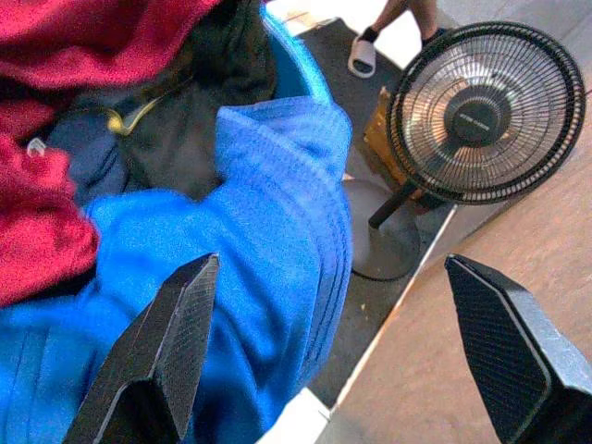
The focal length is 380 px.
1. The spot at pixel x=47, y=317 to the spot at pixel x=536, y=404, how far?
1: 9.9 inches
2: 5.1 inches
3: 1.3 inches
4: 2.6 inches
2
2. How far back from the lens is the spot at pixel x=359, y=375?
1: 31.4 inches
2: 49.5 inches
1
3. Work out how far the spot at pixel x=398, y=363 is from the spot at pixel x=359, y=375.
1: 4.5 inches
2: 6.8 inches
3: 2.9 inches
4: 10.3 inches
2
